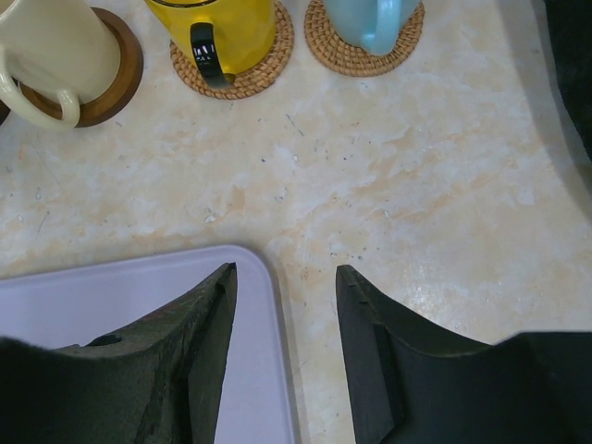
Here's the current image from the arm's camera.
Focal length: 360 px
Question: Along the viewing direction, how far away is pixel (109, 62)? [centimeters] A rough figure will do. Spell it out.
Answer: thirty centimetres

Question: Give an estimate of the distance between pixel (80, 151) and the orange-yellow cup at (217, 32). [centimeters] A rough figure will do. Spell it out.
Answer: sixteen centimetres

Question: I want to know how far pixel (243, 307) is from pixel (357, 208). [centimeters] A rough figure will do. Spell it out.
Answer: eleven centimetres

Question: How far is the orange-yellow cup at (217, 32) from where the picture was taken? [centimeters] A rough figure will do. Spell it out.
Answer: twenty-four centimetres

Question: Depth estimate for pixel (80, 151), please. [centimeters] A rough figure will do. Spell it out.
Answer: thirty-one centimetres

